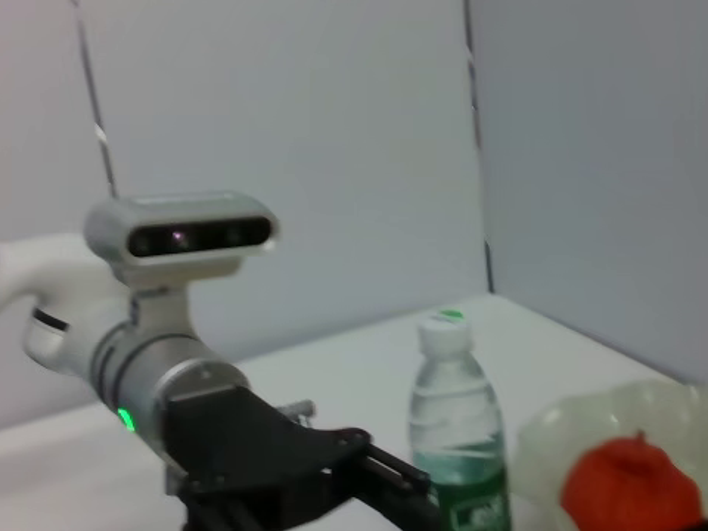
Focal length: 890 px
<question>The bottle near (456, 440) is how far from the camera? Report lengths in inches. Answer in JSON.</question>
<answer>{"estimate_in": 21.2}</answer>
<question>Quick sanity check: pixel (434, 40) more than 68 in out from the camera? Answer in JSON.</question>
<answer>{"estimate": false}</answer>
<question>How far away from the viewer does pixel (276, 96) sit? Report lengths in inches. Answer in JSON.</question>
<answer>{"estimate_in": 36.8}</answer>
